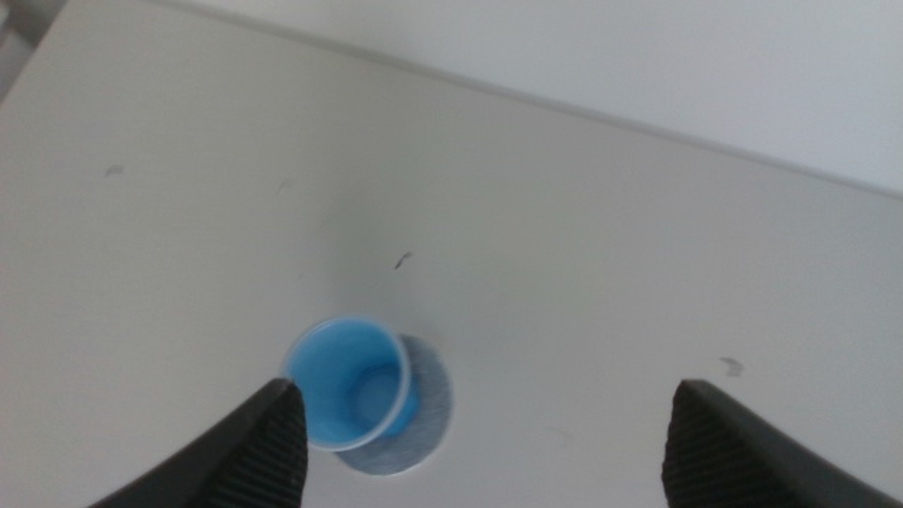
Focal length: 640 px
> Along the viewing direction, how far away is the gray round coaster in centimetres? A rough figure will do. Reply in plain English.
I'd say 38 centimetres.
